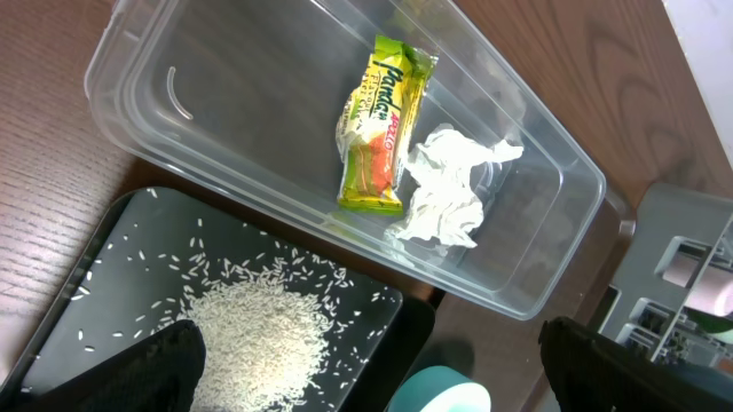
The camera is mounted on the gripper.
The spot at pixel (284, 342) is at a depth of 31.2 centimetres.
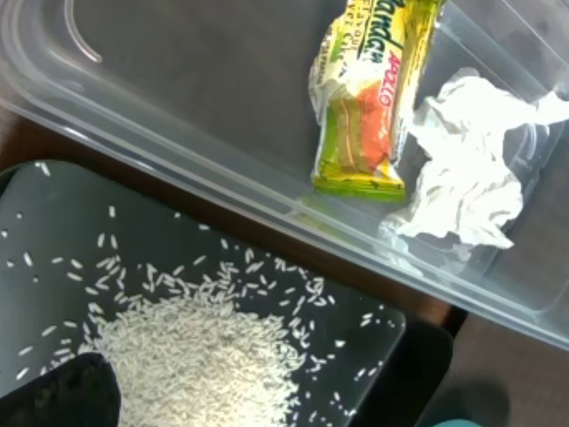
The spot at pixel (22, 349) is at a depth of 27.0 centimetres.
